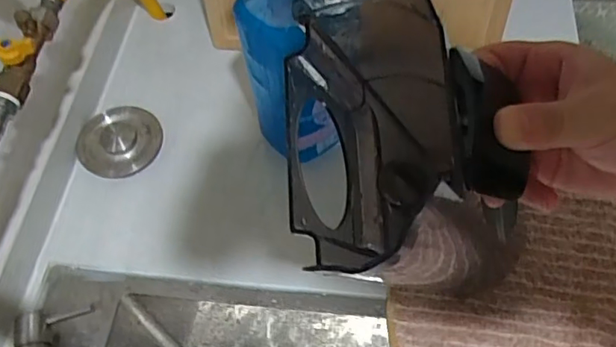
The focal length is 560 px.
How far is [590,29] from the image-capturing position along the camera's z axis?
0.800 meters

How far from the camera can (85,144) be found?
552 mm

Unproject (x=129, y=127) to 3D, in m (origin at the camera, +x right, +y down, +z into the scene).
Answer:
(-0.179, -0.046, 0.569)

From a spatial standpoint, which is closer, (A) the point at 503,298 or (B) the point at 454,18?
(A) the point at 503,298

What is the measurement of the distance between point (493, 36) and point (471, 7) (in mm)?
47

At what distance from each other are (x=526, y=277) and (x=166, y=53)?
0.453 metres

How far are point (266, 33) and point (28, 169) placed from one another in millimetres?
256

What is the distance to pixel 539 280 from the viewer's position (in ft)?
1.567

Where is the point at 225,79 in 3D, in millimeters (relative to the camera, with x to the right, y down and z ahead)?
(-91, -104, 621)

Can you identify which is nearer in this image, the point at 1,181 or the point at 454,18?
the point at 1,181

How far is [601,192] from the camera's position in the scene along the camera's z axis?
270mm

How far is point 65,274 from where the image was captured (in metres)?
0.511

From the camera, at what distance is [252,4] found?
430mm

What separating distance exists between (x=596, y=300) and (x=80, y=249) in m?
0.462

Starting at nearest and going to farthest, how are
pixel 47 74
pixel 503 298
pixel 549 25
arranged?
1. pixel 503 298
2. pixel 47 74
3. pixel 549 25

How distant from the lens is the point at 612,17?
0.777 metres

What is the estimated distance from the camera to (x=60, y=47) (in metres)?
0.549

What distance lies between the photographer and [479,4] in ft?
1.874

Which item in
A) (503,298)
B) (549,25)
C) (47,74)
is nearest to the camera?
(503,298)

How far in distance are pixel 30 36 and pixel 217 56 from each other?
0.739 feet

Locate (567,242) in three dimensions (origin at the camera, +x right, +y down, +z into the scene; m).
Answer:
(0.233, 0.061, 0.492)

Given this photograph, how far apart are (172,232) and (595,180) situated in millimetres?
371

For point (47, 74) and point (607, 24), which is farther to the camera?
point (607, 24)
